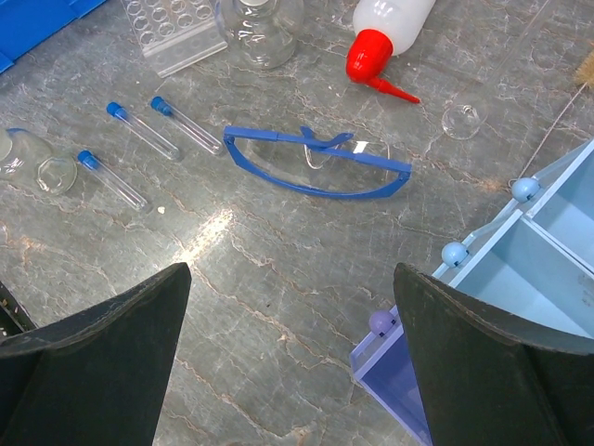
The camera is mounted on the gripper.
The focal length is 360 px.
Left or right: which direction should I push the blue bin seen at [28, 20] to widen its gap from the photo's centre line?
left
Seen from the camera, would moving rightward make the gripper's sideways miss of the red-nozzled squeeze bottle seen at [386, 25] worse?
no
